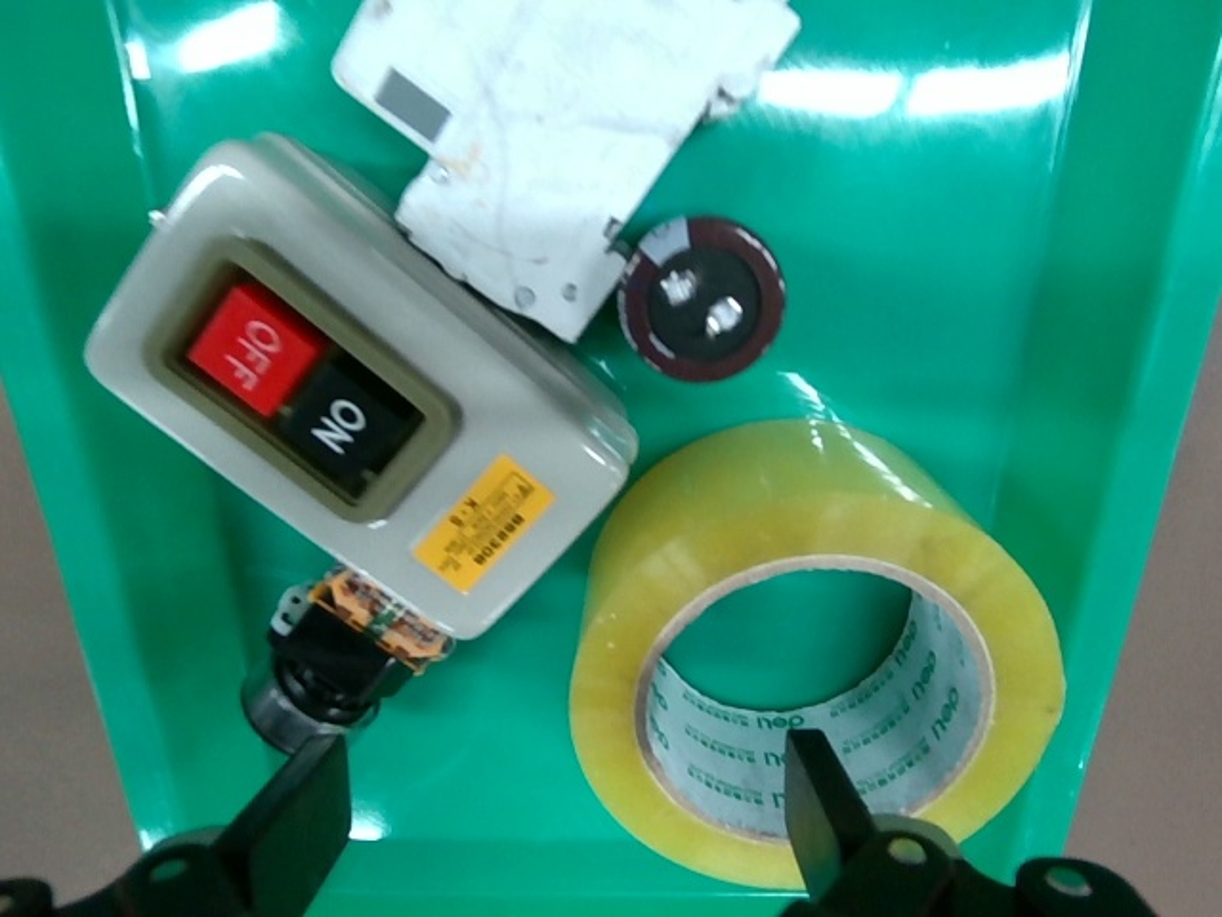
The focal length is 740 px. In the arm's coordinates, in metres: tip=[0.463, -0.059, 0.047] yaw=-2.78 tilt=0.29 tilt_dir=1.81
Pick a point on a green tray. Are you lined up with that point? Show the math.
Green tray: pixel (978, 182)
Where the gripper would land: (572, 734)
Offset right in the image ≈ 0.095 m
Offset up in the image ≈ 0.115 m
Image right, in the arm's axes = (cos(yaw), sin(yaw)) = (cos(-2.78), sin(-2.78)) = (-0.935, -0.354)
Image up, in the arm's axes = (-sin(yaw), cos(yaw)) = (0.354, -0.935)
Move = offset right · image right + offset up · image up = 0.095 · (-0.935, -0.354) + 0.115 · (0.354, -0.935) = (-0.048, -0.141) m
Target = tip + move = (0.463, -0.059) + (-0.048, -0.141) = (0.415, -0.200) m
Distance to move = √((-0.048)² + (-0.141)²) = 0.149 m
Lined up (within 0.02 m)? 0.149 ≥ 0.02, so no
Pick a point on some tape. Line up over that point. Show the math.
Tape: pixel (944, 730)
Where the gripper would land: (572, 734)
Offset right in the image ≈ 0.091 m
Offset up in the image ≈ -0.012 m
Image right, in the arm's axes = (cos(yaw), sin(yaw)) = (cos(-2.78), sin(-2.78)) = (-0.935, -0.354)
Image up, in the arm's axes = (-sin(yaw), cos(yaw)) = (0.354, -0.935)
Move = offset right · image right + offset up · image up = 0.091 · (-0.935, -0.354) + (-0.012) · (0.354, -0.935) = (-0.089, -0.021) m
Target = tip + move = (0.463, -0.059) + (-0.089, -0.021) = (0.374, -0.080) m
Distance to move = √((-0.089)² + (-0.021)²) = 0.091 m
Lined up before the move (within 0.02 m)? 0.091 ≥ 0.02, so no
